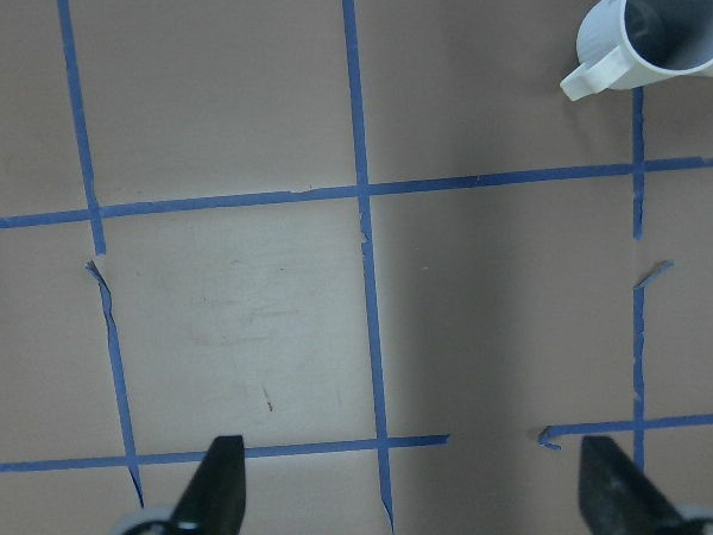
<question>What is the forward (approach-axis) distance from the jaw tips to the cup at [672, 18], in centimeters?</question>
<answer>31.2cm</answer>
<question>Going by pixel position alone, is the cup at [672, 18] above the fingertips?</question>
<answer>Yes</answer>
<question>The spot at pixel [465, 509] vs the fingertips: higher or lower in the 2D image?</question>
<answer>Lower</answer>
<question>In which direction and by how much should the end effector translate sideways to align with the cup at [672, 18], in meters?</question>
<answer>Right: 0.233m</answer>
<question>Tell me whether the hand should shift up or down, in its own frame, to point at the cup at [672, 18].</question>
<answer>Up</answer>
